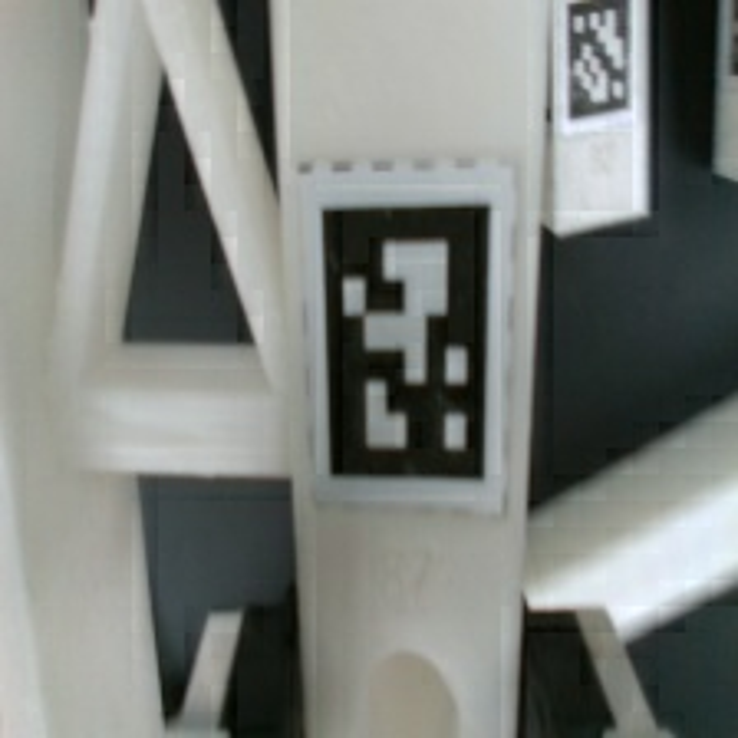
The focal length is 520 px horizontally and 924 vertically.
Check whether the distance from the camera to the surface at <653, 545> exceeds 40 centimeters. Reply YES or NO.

NO

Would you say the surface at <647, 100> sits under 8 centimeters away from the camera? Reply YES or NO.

NO

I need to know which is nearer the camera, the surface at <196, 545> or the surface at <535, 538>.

surface at <535, 538>

